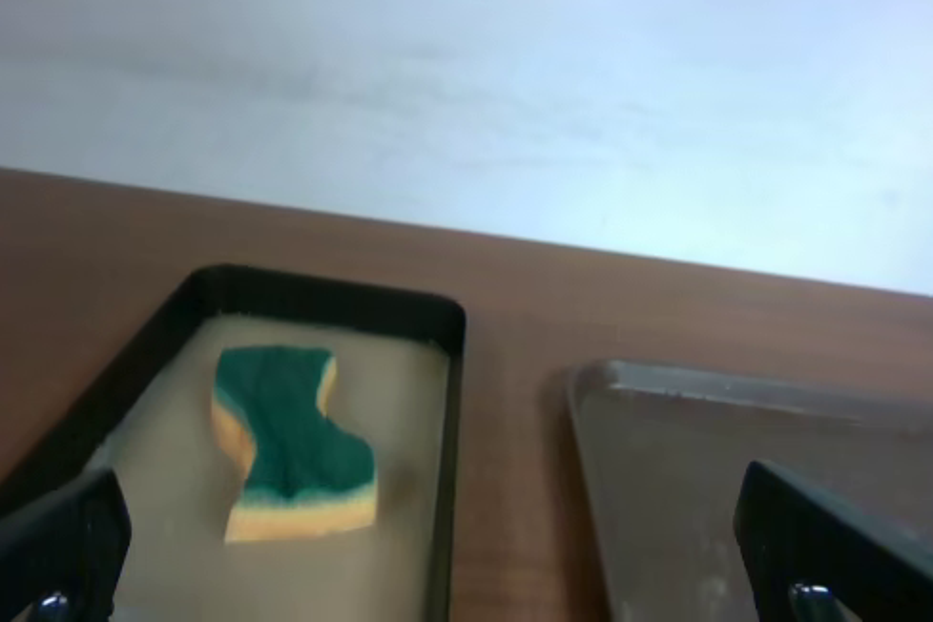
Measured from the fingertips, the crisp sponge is 213 millimetres away.
